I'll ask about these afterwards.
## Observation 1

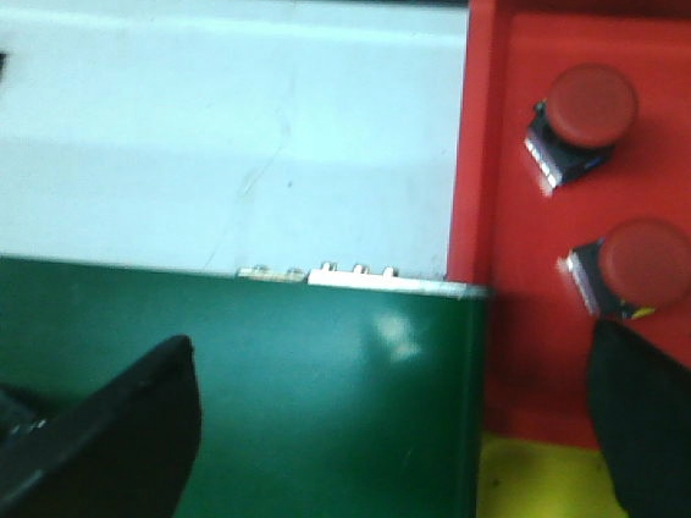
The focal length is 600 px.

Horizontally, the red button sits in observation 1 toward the right.
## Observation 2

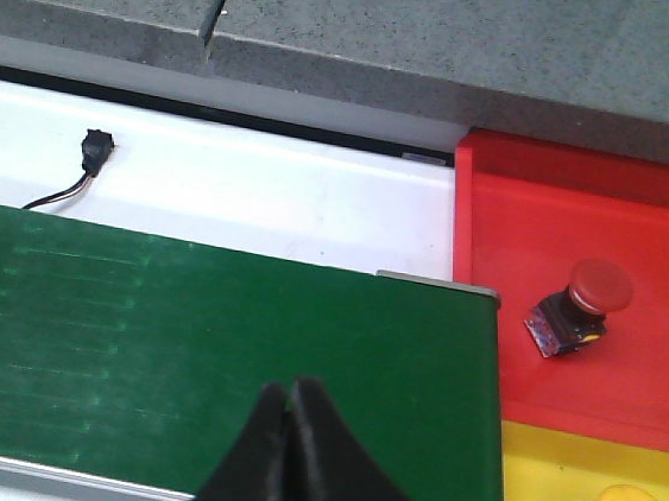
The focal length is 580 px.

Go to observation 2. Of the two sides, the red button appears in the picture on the right.
